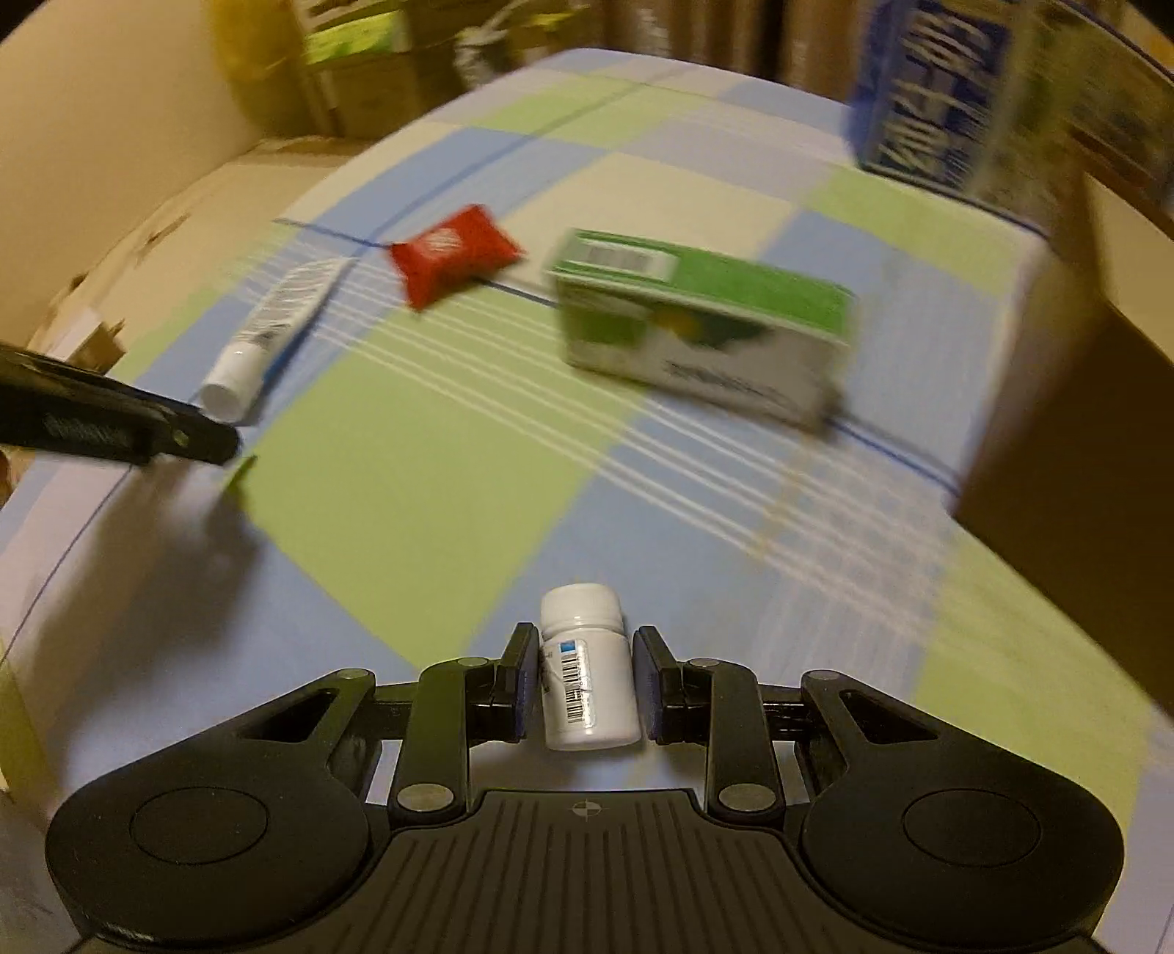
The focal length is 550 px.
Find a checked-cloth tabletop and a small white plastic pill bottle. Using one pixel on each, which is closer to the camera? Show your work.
Checked-cloth tabletop: at (412, 500), depth ≈ 20.4 cm
Small white plastic pill bottle: at (588, 679), depth ≈ 12.6 cm
Comparison: 12.6 < 20.4
Answer: small white plastic pill bottle
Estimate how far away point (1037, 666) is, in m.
0.155
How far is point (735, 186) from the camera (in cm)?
31.3
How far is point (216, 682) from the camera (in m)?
0.165
